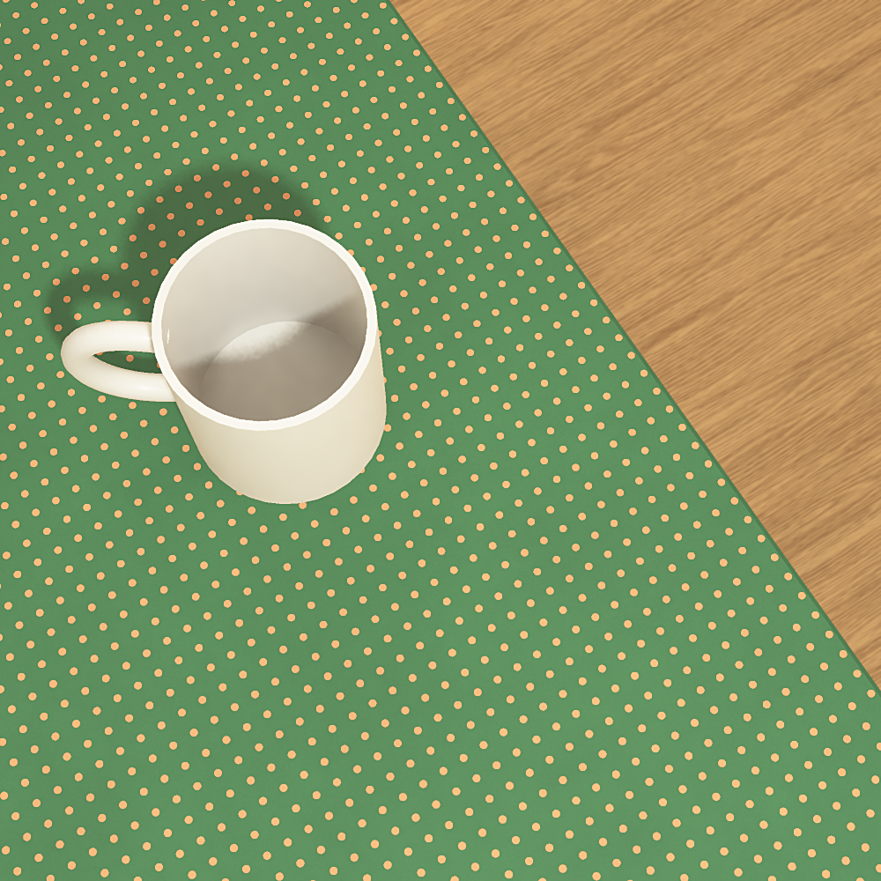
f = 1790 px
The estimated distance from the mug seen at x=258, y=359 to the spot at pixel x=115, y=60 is 5.4 inches.
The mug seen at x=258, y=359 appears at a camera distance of 25.9 inches.
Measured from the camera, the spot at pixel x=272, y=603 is 25.0 inches away.
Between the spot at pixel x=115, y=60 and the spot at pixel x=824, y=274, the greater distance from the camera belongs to the spot at pixel x=824, y=274.
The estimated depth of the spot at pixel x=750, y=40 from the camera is 62.1 inches.
